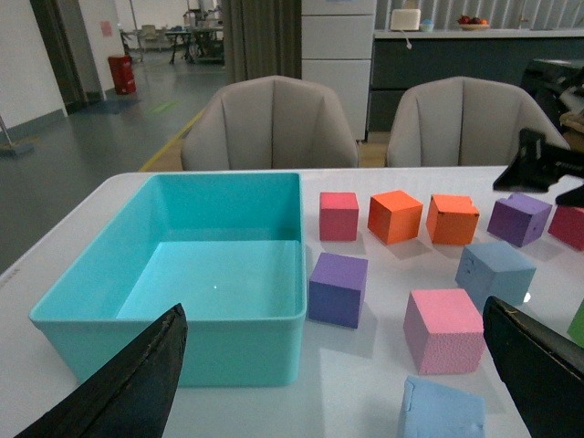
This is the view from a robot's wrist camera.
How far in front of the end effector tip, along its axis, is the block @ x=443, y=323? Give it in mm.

174 millimetres

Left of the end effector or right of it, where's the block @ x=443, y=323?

right

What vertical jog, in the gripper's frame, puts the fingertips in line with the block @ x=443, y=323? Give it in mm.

down: 185 millimetres

